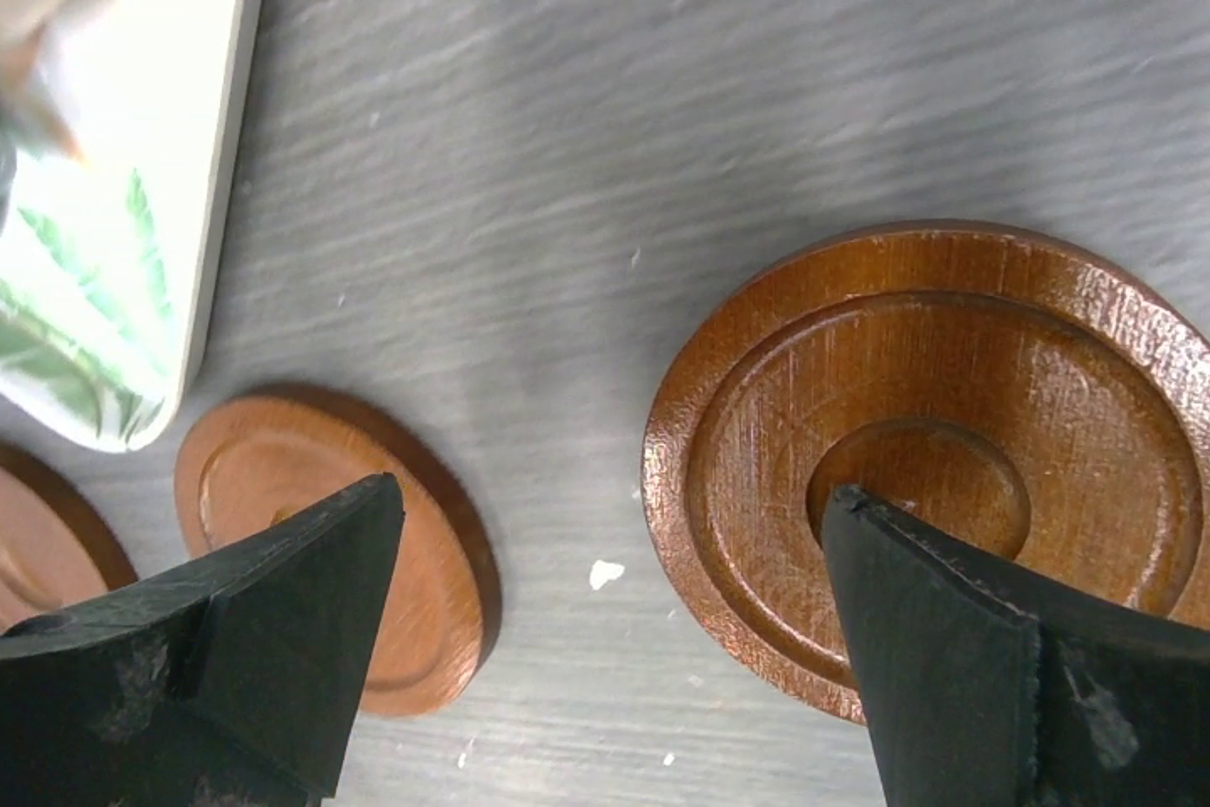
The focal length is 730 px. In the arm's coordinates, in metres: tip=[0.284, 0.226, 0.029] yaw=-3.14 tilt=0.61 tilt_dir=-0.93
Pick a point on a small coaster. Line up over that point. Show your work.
Small coaster: at (21, 545)
Going straight down, the gripper lands at: (644, 458)
Gap right in the image ≈ -0.253 m
Gap up in the image ≈ -0.081 m
Image right, in the arm's axes = (cos(yaw), sin(yaw)) = (cos(-3.14), sin(-3.14)) = (-1.000, -0.002)
Image up, in the arm's axes = (-sin(yaw), cos(yaw)) = (0.002, -1.000)
Move = gap right × image right + gap up × image up = -0.253 × (-1.000, -0.002) + (-0.081) × (0.002, -1.000) = (0.253, 0.082) m
Target = tip + move = (0.284, 0.226) + (0.253, 0.082) = (0.537, 0.308) m
Distance to move = √(0.253² + 0.082²) = 0.266 m
Lined up before the move (within 0.02 m)? 0.266 ≥ 0.02, so no
